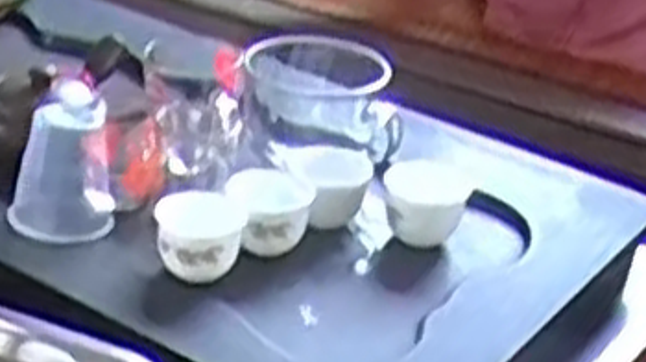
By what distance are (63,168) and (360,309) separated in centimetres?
21.1

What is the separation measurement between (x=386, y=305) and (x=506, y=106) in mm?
1009

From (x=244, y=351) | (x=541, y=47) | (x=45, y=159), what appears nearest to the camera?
(x=244, y=351)

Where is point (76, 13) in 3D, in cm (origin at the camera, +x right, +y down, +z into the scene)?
(-23.4, -15.9, 122.5)

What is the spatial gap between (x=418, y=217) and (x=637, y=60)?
0.990 metres

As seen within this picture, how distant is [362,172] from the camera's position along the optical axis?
888 mm

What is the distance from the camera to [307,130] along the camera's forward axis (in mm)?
998

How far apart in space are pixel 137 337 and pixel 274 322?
87 millimetres

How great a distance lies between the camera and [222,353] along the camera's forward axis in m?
0.736

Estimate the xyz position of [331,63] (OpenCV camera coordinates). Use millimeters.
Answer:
(6, -90, 1005)

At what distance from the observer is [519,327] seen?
2.555 ft

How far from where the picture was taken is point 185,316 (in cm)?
77.8

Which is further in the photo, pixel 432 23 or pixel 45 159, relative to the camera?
pixel 432 23

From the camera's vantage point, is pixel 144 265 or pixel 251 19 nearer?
pixel 144 265

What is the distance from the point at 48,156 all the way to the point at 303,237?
0.176 meters

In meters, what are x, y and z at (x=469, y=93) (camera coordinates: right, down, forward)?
(0.203, -0.122, 1.843)

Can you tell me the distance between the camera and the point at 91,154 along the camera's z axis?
85.6cm

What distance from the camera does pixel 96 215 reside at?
2.843ft

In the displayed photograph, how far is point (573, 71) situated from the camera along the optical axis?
172.9cm

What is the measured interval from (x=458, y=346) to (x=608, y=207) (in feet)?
0.782

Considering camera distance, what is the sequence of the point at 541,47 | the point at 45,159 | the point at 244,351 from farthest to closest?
the point at 541,47
the point at 45,159
the point at 244,351

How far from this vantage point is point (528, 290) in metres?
0.819

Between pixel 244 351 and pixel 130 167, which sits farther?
pixel 130 167
